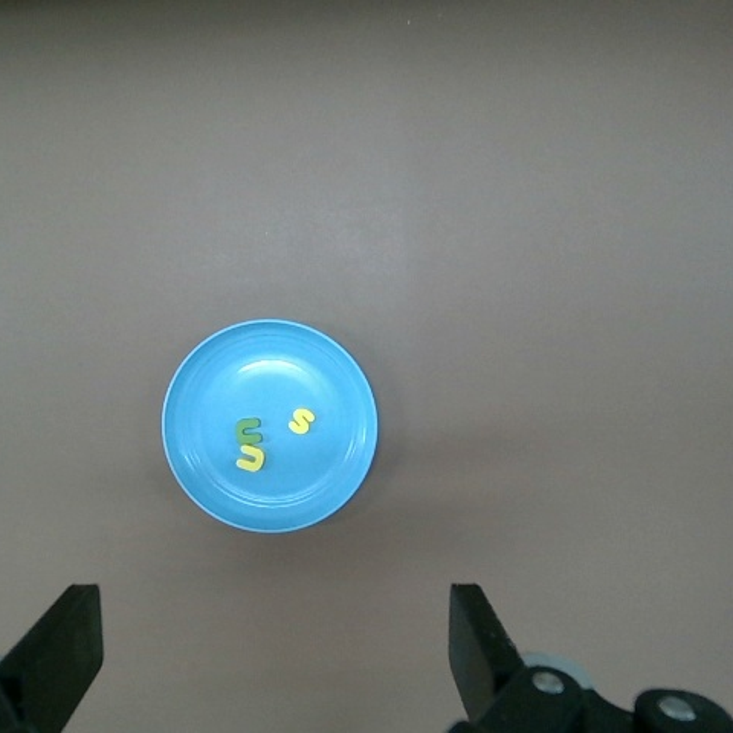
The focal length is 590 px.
How far forward of the tool tip is the yellow arch seen at (252, 455), along the tool axis? Use a full sentence.
Answer:
The remaining forward travel before the fingers are even with the yellow arch seen at (252, 455) is 39.5 cm.
Right or left: which way to slide the gripper toward the yellow arch seen at (252, 455)? Use a full sentence.
Answer:
Aligning the TCP with the yellow arch seen at (252, 455) requires a shift to the left.
